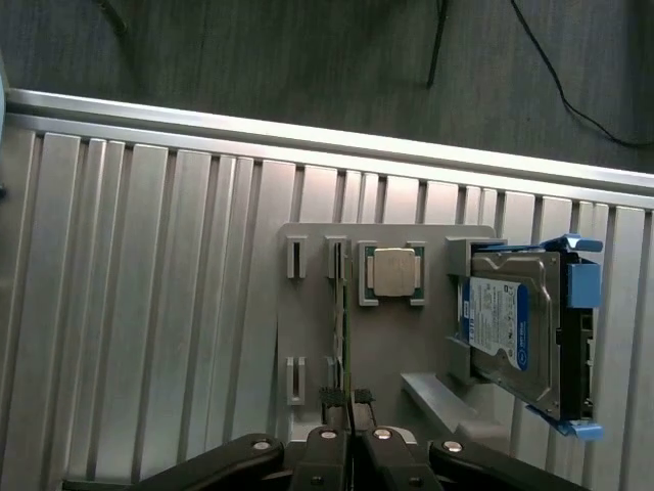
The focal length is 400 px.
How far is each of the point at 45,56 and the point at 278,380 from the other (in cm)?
130.4

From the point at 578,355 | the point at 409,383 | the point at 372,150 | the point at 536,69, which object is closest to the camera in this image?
the point at 578,355

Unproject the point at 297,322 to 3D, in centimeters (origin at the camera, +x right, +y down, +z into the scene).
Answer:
(-2.6, 6.7, 37.2)

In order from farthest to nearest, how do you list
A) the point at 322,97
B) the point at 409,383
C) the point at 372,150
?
the point at 322,97, the point at 372,150, the point at 409,383

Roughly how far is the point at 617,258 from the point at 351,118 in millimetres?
969

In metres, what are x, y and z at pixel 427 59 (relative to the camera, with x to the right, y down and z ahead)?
(0.327, -0.613, 1.289)

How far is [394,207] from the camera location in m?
0.39

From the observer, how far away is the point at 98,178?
0.37 metres

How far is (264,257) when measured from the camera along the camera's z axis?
37.6 centimetres

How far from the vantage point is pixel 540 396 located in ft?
0.83

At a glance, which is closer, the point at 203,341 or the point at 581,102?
the point at 203,341

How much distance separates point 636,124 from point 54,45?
1.87 meters

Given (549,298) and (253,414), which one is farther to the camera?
(253,414)

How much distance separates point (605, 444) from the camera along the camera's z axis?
0.40 meters

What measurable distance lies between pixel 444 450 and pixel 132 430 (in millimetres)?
356

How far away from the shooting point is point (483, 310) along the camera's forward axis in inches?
12.89

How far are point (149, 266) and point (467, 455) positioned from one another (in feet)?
1.11

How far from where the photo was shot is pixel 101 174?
0.37m

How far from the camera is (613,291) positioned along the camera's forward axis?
1.333 ft

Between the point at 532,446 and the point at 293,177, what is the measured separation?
0.35 metres

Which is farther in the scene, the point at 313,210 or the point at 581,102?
the point at 581,102

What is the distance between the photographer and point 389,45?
1279 millimetres

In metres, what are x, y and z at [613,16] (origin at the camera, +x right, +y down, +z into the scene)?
(0.991, -0.804, 1.373)
